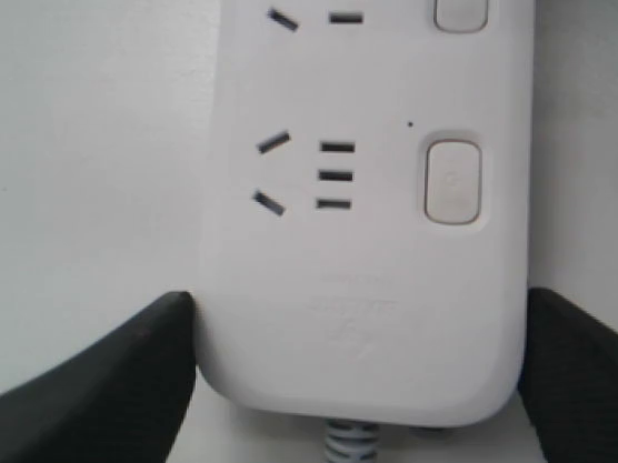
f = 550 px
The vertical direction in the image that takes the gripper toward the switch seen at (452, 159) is up.
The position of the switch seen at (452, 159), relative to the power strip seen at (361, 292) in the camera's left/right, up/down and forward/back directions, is 19 millimeters right, 27 millimeters up and 3 millimeters forward.
